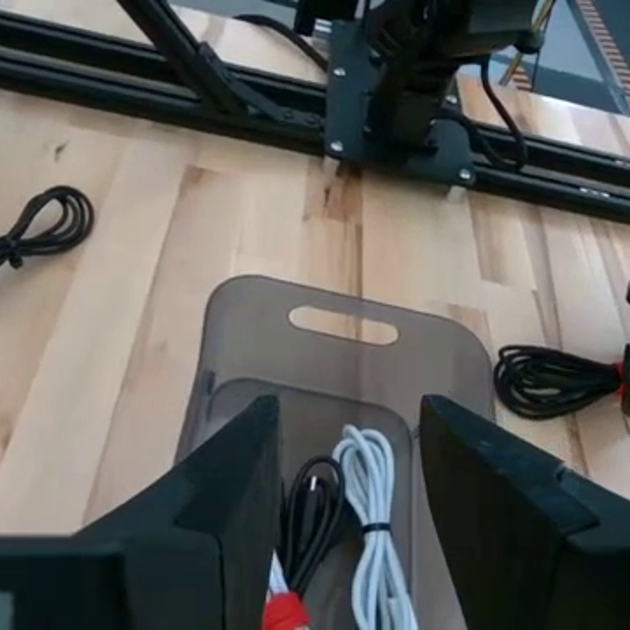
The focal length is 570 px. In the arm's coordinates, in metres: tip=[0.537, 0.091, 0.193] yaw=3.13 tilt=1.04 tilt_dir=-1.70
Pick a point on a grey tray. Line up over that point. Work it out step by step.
Grey tray: pixel (343, 342)
Where the gripper would land: (247, 619)
Offset right in the image: about 0.049 m
Offset up in the image: about 0.160 m
Image right, in the arm's axes = (cos(yaw), sin(yaw)) = (cos(3.13), sin(3.13)) = (-1.000, 0.012)
Image up, in the arm's axes = (-sin(yaw), cos(yaw)) = (-0.012, -1.000)
Move = offset right * image right + offset up * image up = 0.049 * (-1.000, 0.012) + 0.160 * (-0.012, -1.000) = (-0.051, -0.159) m
Target = tip + move = (0.537, 0.091) + (-0.051, -0.159) = (0.486, -0.068) m
Length of the move = sqrt((-0.051)^2 + (-0.159)^2) = 0.167 m
Already lined up (within 0.02 m)? 0.167 >= 0.02, so no
